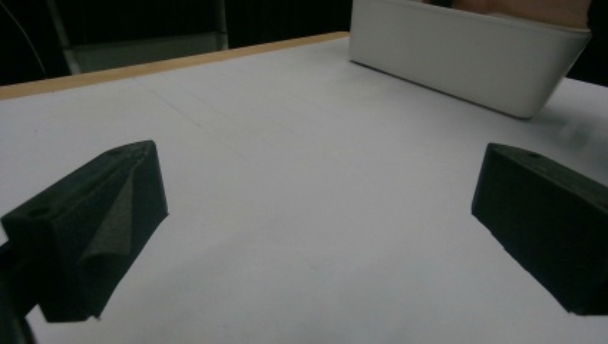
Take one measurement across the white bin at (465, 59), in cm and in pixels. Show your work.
True size ≈ 25.6 cm
Opposite edges: (351, 39), (564, 75)
Size in pixels = √((564 − 351)² + (75 − 39)²) = 216 px
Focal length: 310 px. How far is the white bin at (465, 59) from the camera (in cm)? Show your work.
Depth = focal length × true size ÷ size in pixels = 310 × 25.6 ÷ 216 = 36.7 cm
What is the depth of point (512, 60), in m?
0.328
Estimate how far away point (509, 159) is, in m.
0.083
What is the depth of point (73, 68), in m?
1.400
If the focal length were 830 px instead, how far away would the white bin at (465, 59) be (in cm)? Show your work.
Depth = focal length × true size ÷ size in pixels = 830 × 25.6 ÷ 216 = 98.4 cm
